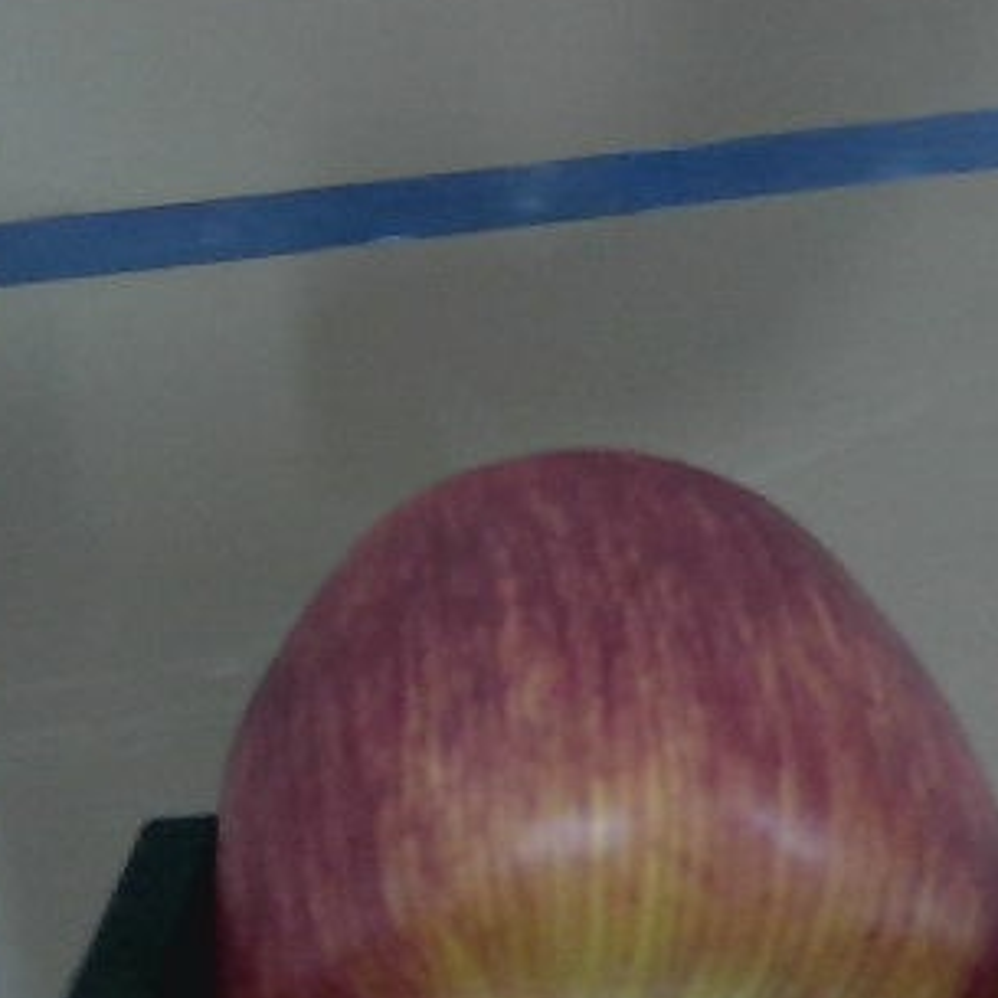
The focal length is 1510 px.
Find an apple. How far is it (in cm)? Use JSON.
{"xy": [603, 809], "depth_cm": 13.4}
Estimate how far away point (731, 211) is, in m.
0.25
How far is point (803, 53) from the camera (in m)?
0.25
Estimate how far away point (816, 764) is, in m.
0.14
